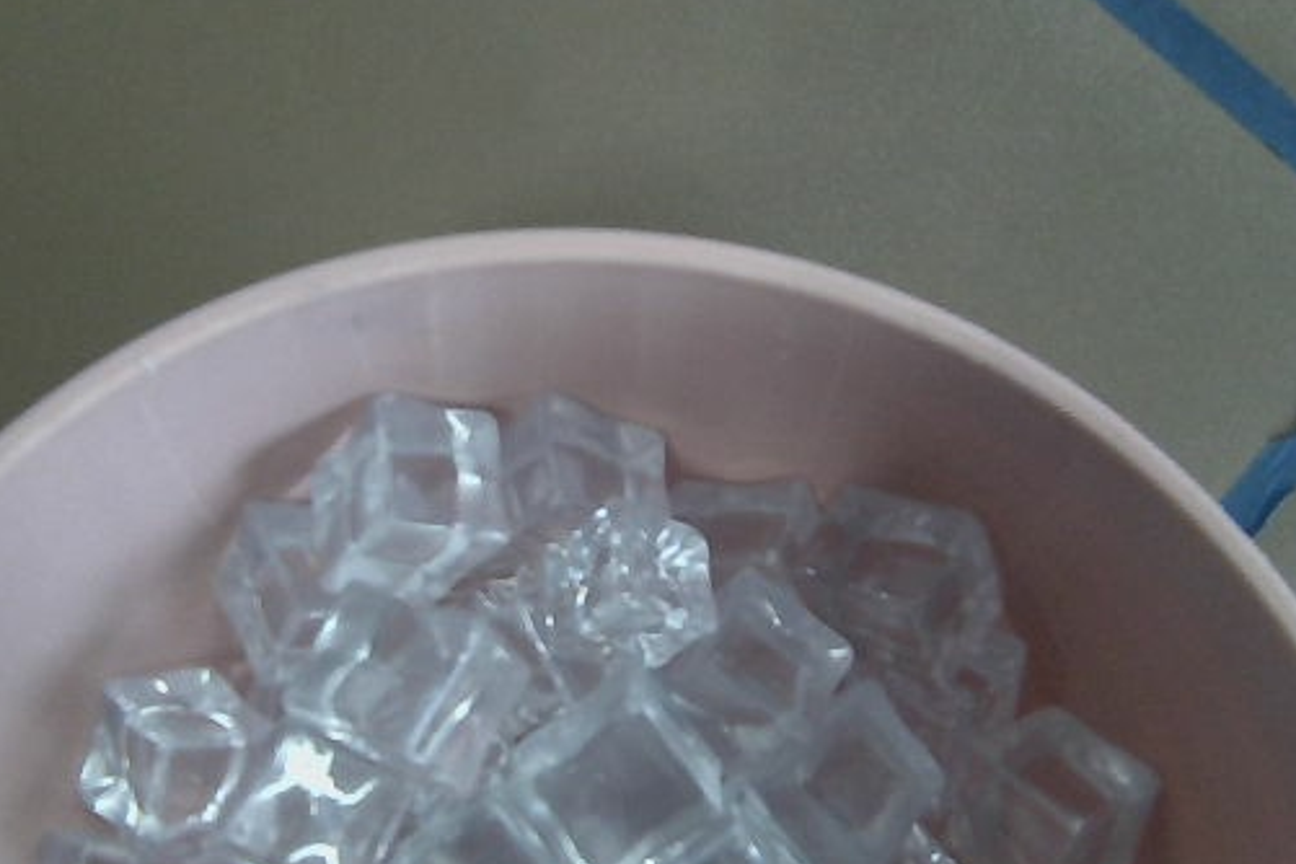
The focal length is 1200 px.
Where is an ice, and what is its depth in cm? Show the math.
Pixel: (179, 735)
Edge pixels: (126, 828), (206, 668)
Apparent size = √((206 − 126)² + (828 − 668)²) = 179 px
Real size ≈ 2.6 cm
Depth = focal length × real size / apparent size = 1200 × 2.6 / 179 = 17.4 cm
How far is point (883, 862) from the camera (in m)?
0.179
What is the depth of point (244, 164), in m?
0.229
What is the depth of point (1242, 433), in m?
0.230
